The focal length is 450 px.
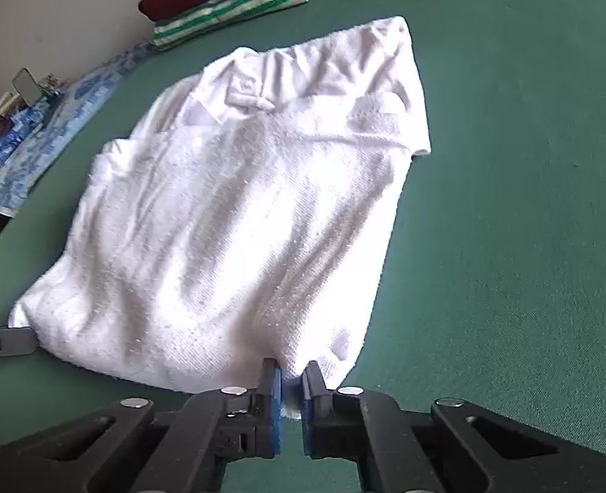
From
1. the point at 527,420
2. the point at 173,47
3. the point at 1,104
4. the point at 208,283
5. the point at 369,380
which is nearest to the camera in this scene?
the point at 527,420

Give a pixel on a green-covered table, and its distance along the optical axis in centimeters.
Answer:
[594, 134], 19.2 centimeters

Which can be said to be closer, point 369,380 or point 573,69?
point 369,380

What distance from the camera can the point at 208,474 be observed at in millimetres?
66

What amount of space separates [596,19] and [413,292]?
0.245 meters

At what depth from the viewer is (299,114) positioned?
9.53 inches

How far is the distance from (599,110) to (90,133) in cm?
54.9

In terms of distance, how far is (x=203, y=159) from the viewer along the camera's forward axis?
0.266 m

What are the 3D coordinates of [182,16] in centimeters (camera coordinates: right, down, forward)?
(-16.0, -31.3, 55.4)

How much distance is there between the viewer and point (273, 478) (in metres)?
0.161

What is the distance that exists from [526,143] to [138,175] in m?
0.237

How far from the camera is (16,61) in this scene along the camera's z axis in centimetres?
104.5

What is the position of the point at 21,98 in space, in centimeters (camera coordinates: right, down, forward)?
(-66.9, -36.1, 90.8)

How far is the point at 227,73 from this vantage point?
31.0 cm

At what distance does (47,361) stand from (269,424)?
0.247m

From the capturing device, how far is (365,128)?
22.5 centimetres

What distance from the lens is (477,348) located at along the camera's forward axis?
0.524 ft

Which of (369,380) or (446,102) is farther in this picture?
(446,102)
